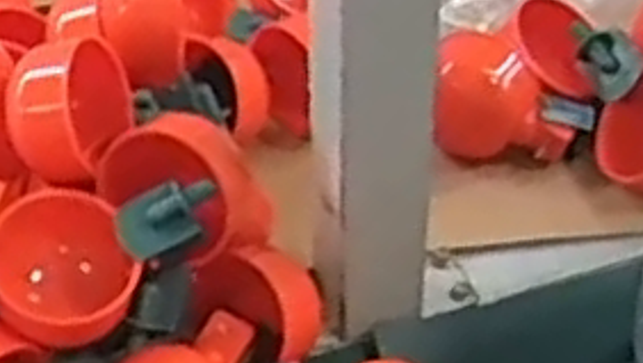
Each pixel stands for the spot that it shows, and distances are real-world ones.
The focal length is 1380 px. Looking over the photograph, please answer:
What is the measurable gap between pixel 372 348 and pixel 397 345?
0.012m

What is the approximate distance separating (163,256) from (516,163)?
22.0cm

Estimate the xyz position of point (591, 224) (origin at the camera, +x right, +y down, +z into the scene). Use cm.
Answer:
(13.4, 2.2, 68.5)

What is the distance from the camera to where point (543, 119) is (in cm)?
70.7

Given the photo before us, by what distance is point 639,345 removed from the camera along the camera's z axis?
603 millimetres

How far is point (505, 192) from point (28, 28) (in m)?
0.254

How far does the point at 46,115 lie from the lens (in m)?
0.580

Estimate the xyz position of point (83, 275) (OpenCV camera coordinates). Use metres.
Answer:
(-0.102, 0.040, 0.585)

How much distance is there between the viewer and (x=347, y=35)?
52.4 centimetres

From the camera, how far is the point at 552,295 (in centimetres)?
65.3

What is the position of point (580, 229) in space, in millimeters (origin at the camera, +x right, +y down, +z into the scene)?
(128, 24, 682)

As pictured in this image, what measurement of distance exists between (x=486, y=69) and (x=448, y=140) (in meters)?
0.041

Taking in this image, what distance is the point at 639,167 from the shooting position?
0.720m

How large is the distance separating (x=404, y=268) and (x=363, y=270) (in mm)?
20

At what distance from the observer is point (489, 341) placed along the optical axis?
2.063 ft

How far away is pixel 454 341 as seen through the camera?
2.057 feet

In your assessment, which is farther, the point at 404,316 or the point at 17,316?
the point at 404,316

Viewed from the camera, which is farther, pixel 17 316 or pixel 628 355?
pixel 628 355

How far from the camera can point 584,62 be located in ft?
2.360

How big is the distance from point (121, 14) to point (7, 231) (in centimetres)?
13.2
